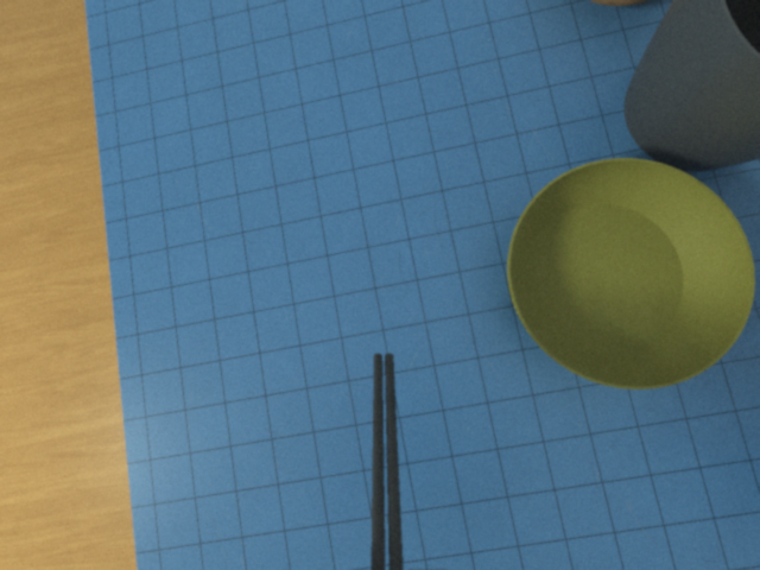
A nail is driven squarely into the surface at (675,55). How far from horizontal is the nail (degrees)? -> 6
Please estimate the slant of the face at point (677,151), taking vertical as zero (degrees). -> 12
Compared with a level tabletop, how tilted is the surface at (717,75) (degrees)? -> 86
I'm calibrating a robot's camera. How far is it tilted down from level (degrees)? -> 82
